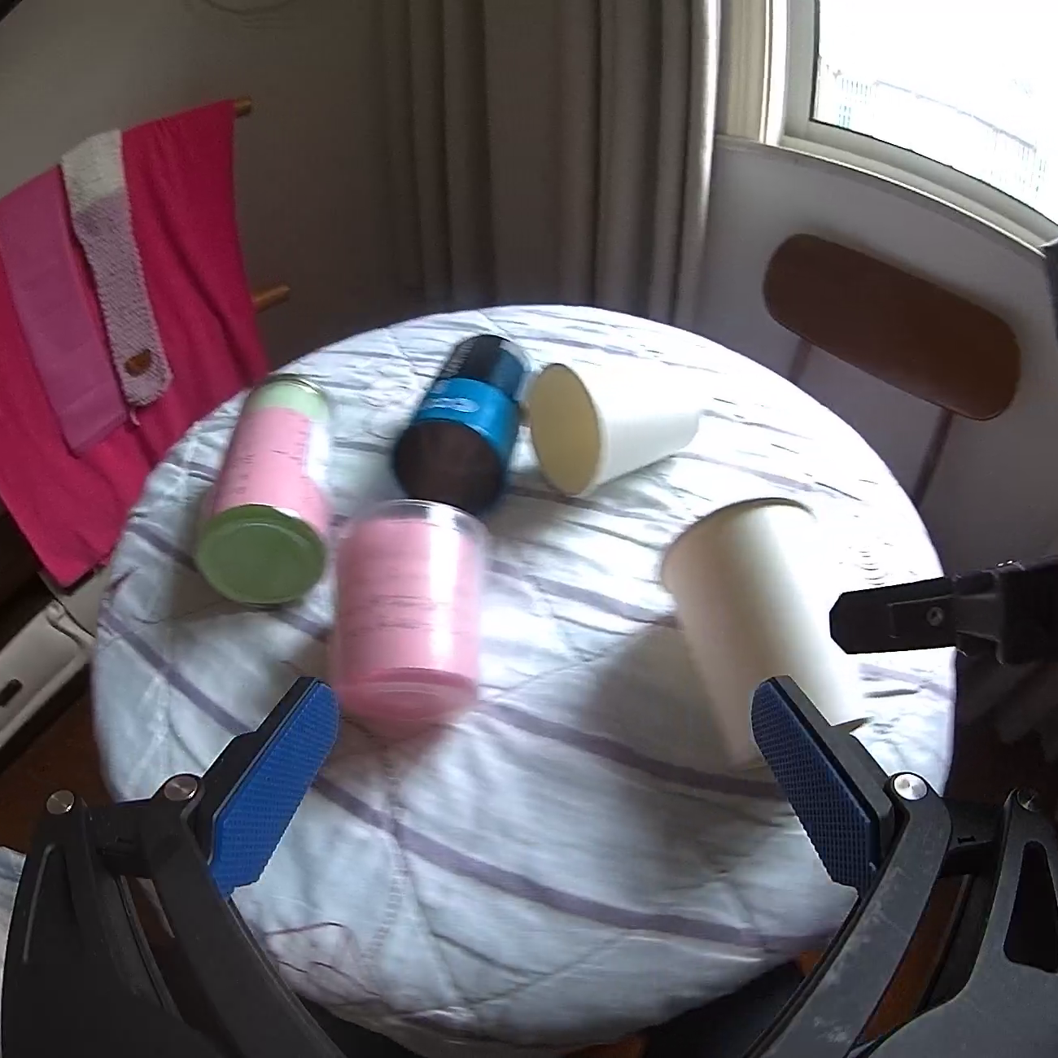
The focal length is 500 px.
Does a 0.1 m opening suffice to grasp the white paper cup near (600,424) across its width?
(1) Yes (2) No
1

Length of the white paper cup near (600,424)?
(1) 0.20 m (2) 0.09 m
2

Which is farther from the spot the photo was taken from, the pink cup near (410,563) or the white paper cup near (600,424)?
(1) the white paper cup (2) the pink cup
1

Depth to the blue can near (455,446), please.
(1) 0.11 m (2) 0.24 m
2

